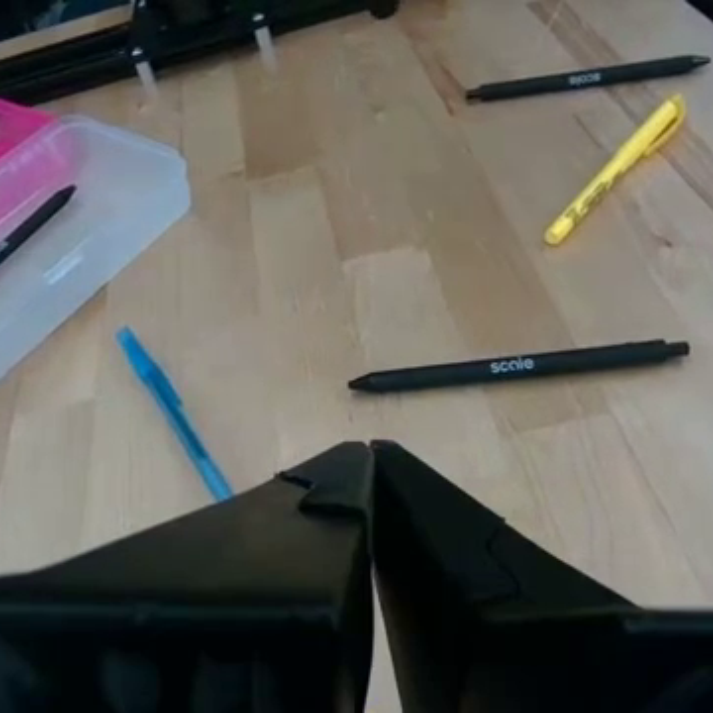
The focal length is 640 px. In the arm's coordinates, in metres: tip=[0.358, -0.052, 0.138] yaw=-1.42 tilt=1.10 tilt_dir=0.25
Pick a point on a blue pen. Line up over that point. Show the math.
Blue pen: at (145, 365)
Going straight down, the gripper lands at: (404, 709)
Error right in the image ≈ -0.114 m
Error up in the image ≈ 0.165 m
Image right, in the arm's axes = (cos(yaw), sin(yaw)) = (cos(-1.42), sin(-1.42)) = (0.150, -0.989)
Image up, in the arm's axes = (-sin(yaw), cos(yaw)) = (0.989, 0.150)
Move = error right * image right + error up * image up = -0.114 * (0.150, -0.989) + 0.165 * (0.989, 0.150) = (0.146, 0.137) m
Goal = tip + move = (0.358, -0.052) + (0.146, 0.137) = (0.504, 0.085) m
Distance to move = sqrt(0.146^2 + 0.137^2) = 0.200 m
Lined up already (within 0.02 m)? 0.200 >= 0.02, so no
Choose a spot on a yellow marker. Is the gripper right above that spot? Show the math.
Yellow marker: at (664, 121)
Going straight down, the gripper lands at: (404, 709)
Error right in the image ≈ 0.181 m
Error up in the image ≈ 0.282 m
Image right, in the arm's axes = (cos(yaw), sin(yaw)) = (cos(-1.42), sin(-1.42)) = (0.150, -0.989)
Image up, in the arm's axes = (-sin(yaw), cos(yaw)) = (0.989, 0.150)
Move = error right * image right + error up * image up = 0.181 * (0.150, -0.989) + 0.282 * (0.989, 0.150) = (0.306, -0.137) m
Goal = tip + move = (0.358, -0.052) + (0.306, -0.137) = (0.664, -0.189) m
Distance to move = sqrt(0.306^2 + (-0.137)^2) = 0.335 m
Lined up (within 0.02 m)? 0.335 >= 0.02, so no
